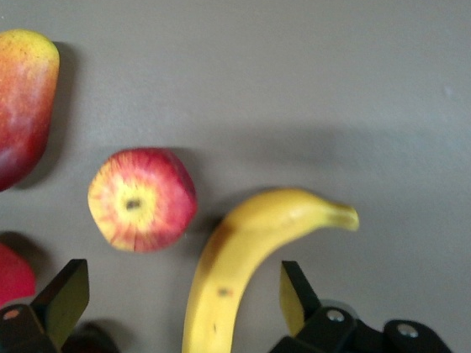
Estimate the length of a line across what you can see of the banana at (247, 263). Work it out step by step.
Actual size ≈ 13.7 cm
Edges: (184, 326), (317, 197)
Size in pixels = √((317 − 184)² + (326 − 197)²) = 185 px
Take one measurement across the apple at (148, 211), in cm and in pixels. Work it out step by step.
Actual size ≈ 6.7 cm
Edges: (119, 151), (166, 246)
Size in pixels = √((166 − 119)² + (246 − 151)²) = 106 px
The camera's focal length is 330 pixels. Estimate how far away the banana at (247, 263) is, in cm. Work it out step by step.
Distance from the camera = focal length × actual size / size in pixels = 330 × 13.7 / 185 = 24.4 cm
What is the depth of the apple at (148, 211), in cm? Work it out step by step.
Distance from the camera = focal length × actual size / size in pixels = 330 × 6.7 / 106 = 20.9 cm
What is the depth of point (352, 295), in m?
0.261
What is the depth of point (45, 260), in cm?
26.7
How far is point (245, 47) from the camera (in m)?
0.253
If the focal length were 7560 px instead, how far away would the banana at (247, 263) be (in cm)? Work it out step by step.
Distance from the camera = focal length × actual size / size in pixels = 7560 × 13.7 / 185 = 559.8 cm
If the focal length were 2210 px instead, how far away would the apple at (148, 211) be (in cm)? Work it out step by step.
Distance from the camera = focal length × actual size / size in pixels = 2210 × 6.7 / 106 = 139.7 cm
